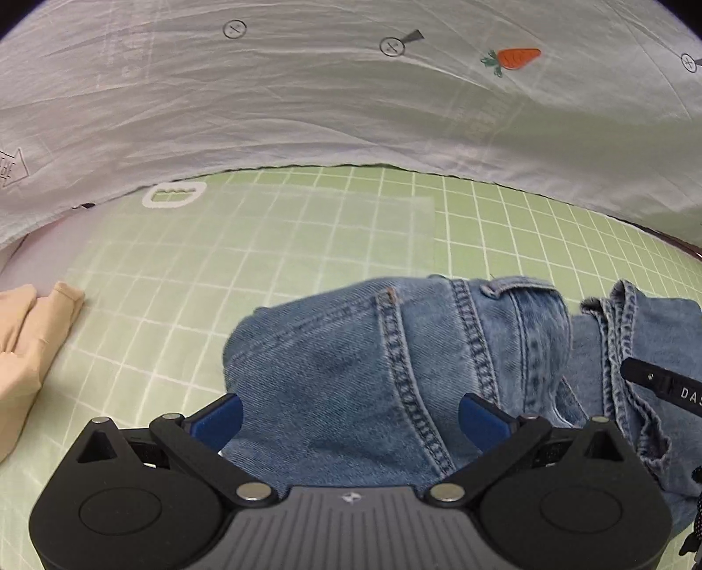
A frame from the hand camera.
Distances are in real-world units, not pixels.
Between point (x=343, y=294) and point (x=590, y=207), what's the distance?
The vector from point (x=343, y=294) to point (x=590, y=207) has a length of 0.432 meters.
Between point (x=102, y=429) and point (x=478, y=476), what's the distance?
The vector from point (x=102, y=429) to point (x=478, y=476) has a length of 0.104 meters.
Between point (x=216, y=254) and point (x=274, y=439), what's the distance?
The vector from point (x=216, y=254) to point (x=274, y=439) has a length of 0.198 meters.
From the camera, how far is point (x=102, y=429)?
Point (x=102, y=429) appears at a camera distance of 0.074 meters.
